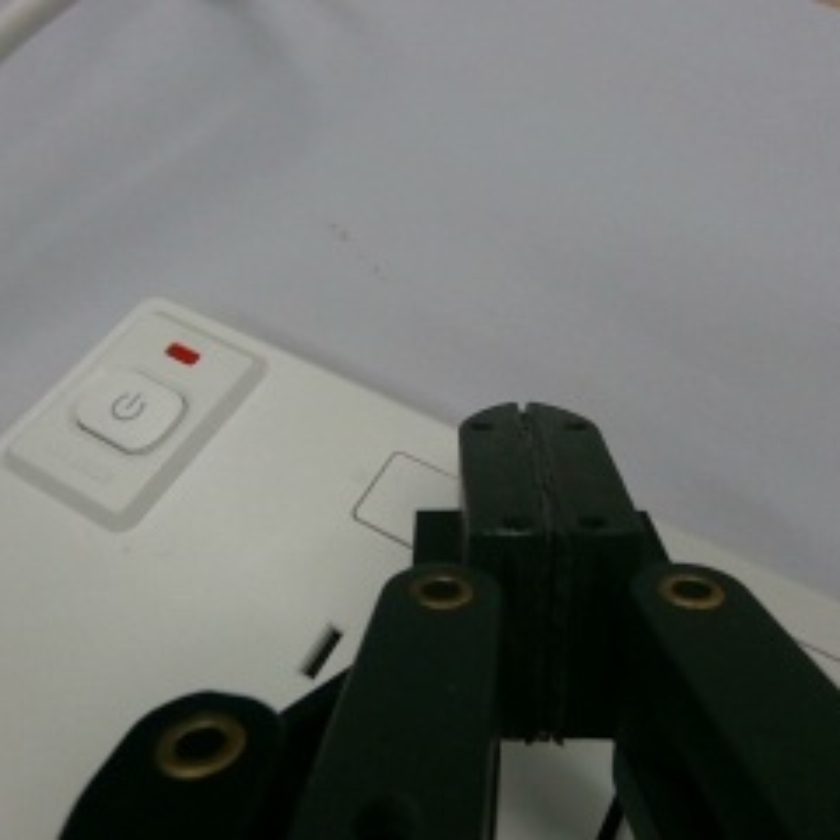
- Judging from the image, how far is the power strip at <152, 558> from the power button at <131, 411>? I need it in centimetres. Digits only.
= 2.7
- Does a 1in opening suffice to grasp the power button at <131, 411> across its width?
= yes
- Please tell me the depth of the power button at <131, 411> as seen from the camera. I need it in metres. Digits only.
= 0.128
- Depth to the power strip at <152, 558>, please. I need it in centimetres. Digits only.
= 11.5
